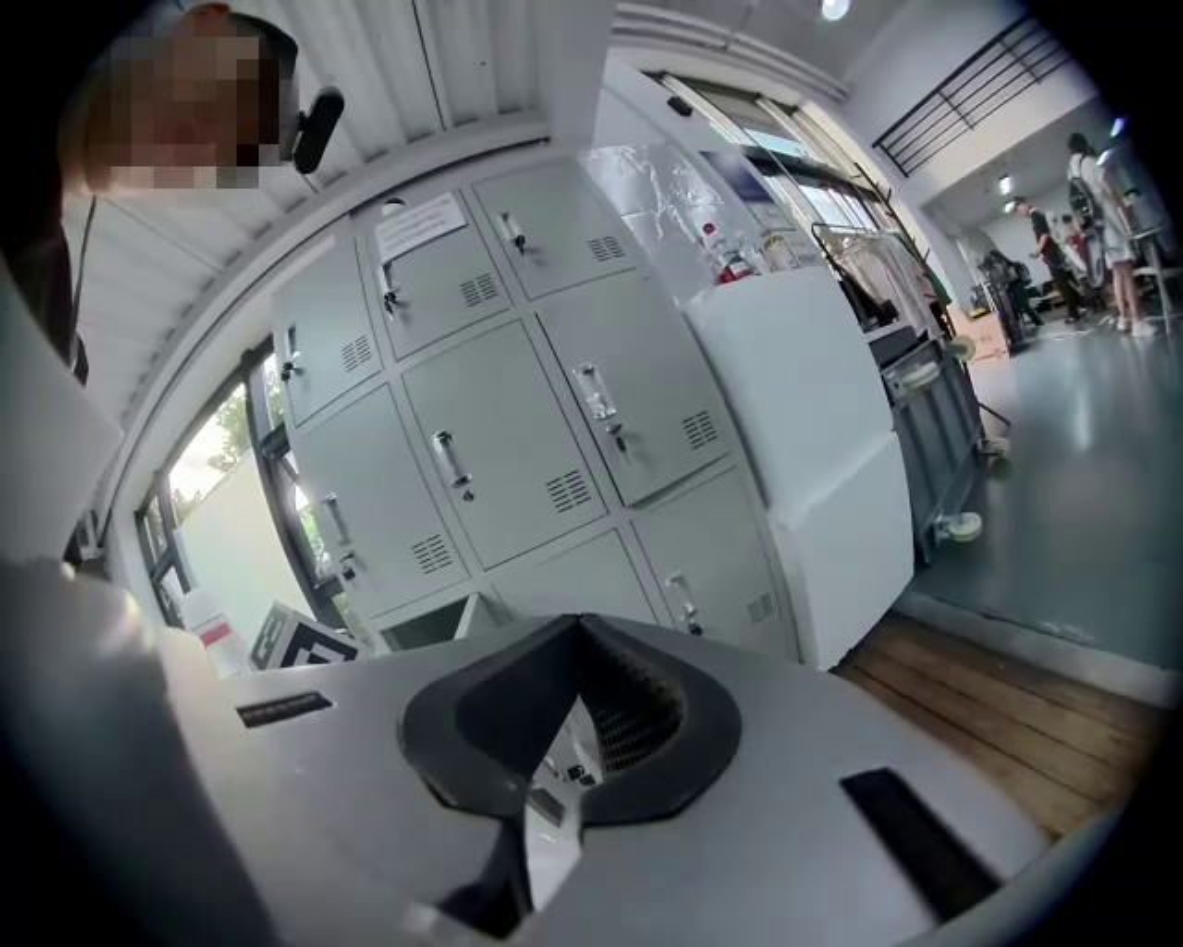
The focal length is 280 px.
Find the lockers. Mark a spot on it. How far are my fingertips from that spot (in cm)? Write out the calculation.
Where the fingertips would meet: pixel (572, 605), depth ≈ 10.7 cm
Lockers: pixel (536, 446), depth ≈ 50.7 cm
Forward = object depth − fingertip depth = 50.7 − 10.7 = 40.0 cm
Right of the fingertips ≈ -9.0 cm
Down from the fingertips ≈ -10.3 cm
Straight-line distance = √(forward² + right² + down²) = √(40.0² + (-9.0)² + (-10.3)²) = 42.3 cm
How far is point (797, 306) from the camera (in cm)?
51.3
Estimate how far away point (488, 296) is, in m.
0.49
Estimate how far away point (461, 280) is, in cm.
48.5
